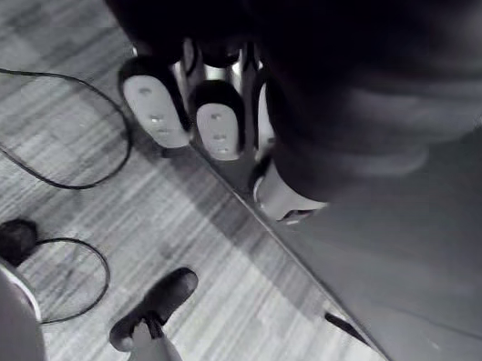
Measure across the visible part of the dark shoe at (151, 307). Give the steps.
Real size ≈ 6.5 cm
Edges: (143, 298), (165, 321)
Apparent size = sqrt((165 - 143)^2 + (321 - 298)^2) = 32 px
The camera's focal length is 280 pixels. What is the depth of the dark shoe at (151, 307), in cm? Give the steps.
Depth = focal length * real size / apparent size = 280 * 6.5 / 32 = 56.9 cm
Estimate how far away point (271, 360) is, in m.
0.714
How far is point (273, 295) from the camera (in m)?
0.732
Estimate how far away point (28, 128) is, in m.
0.494
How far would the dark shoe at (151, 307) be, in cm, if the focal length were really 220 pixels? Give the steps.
Depth = focal length * real size / apparent size = 220 * 6.5 / 32 = 44.7 cm
